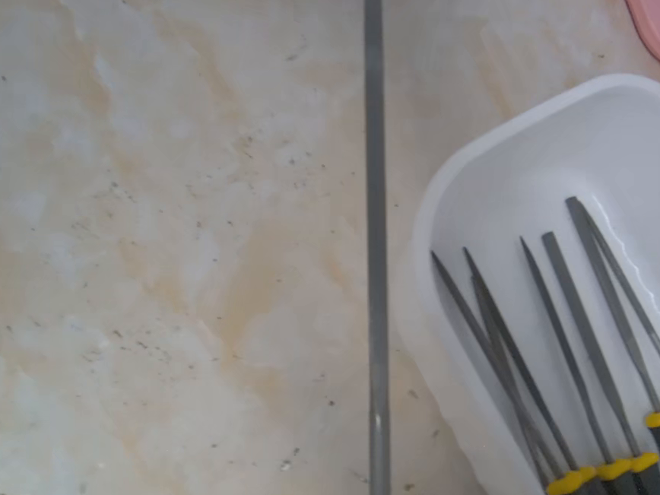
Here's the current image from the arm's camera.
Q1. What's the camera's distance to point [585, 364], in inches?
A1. 9.7 in

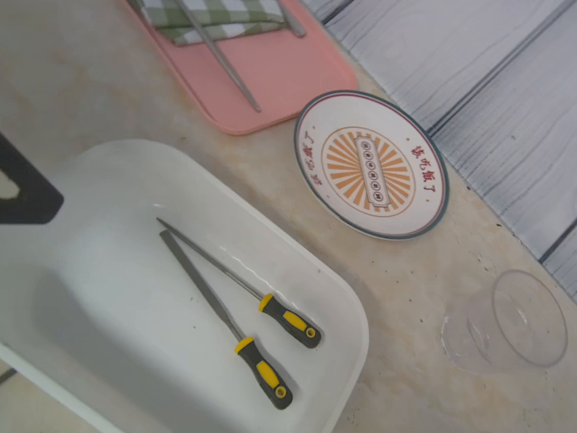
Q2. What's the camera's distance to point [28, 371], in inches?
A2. 8.1 in

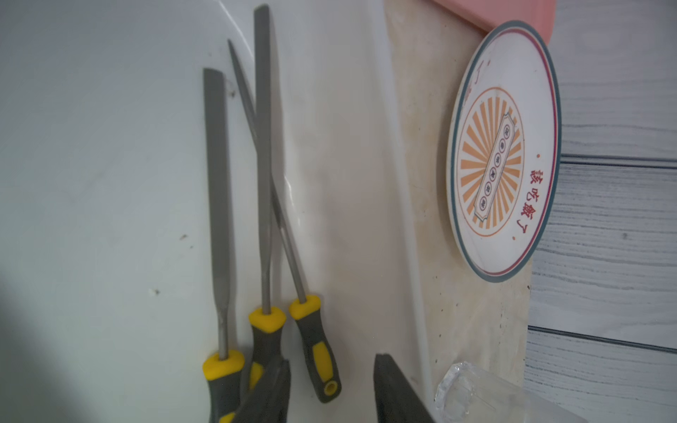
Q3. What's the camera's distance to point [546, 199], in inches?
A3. 9.6 in

